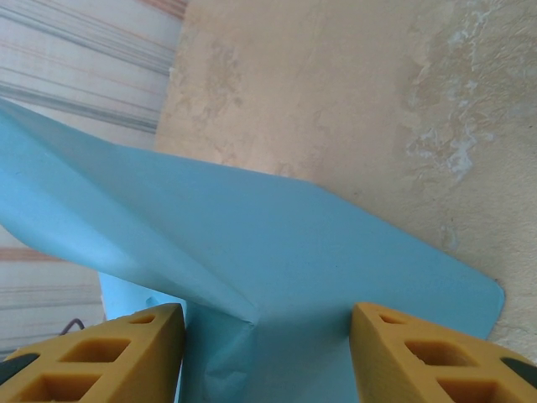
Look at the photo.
Operator: Tool tip moves 0.03 metres along its heading. Still short of the paper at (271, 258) afterwards? Answer in JSON.
Robot: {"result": false}
Operator: Which horizontal and vertical shift centers the end effector on the paper, in meters? Answer in JSON. Positive means right and down.
Robot: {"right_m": 0.001, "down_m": -0.010}
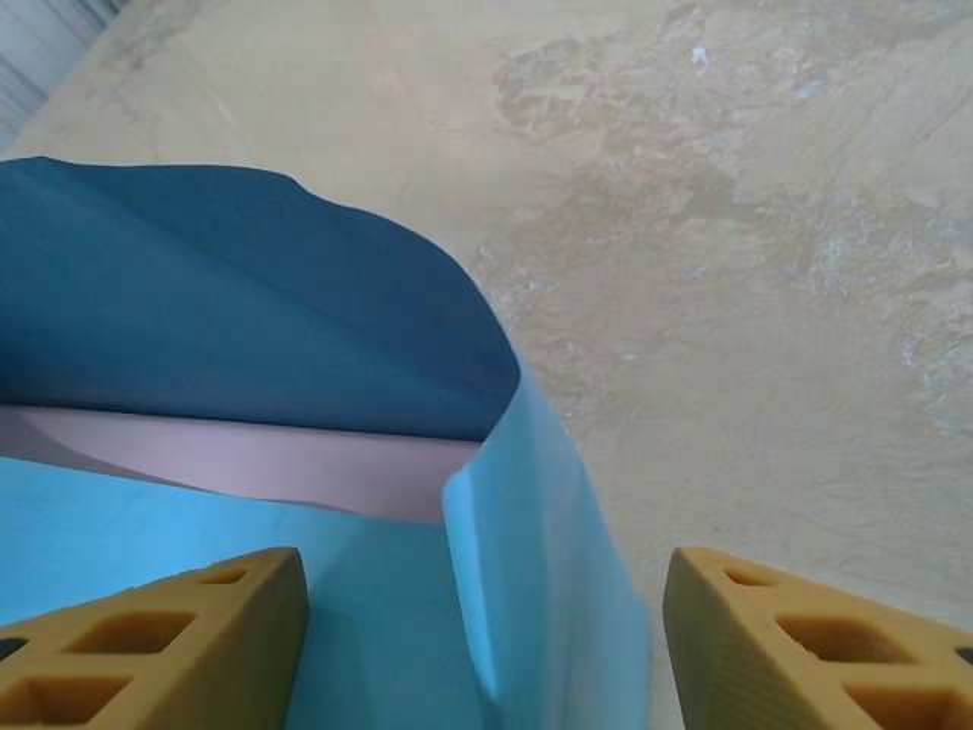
Operator: Which horizontal and vertical shift centers the end effector on the paper at (174, 292), in meters? Answer in JSON. Positive means right and down.
Robot: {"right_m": -0.050, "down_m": -0.039}
